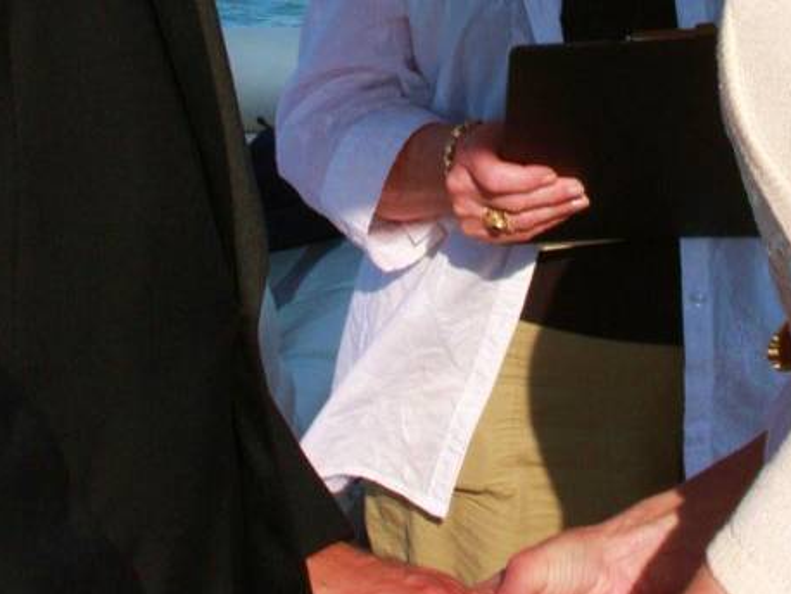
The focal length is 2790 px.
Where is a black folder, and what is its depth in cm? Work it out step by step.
Location: (629, 135)
Opposite edges: (512, 52), (755, 225)
Span in the image = sqrt((755 - 512)^2 + (225 - 52)^2) = 298 px
Real span ≈ 21.1 cm
Depth = focal length * real span / span in the image = 2790 * 21.1 / 298 = 197.5 cm
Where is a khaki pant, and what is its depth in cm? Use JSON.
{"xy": [531, 494], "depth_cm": 221.1}
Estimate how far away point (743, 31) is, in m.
1.47
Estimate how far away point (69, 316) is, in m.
1.50
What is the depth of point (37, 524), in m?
1.43
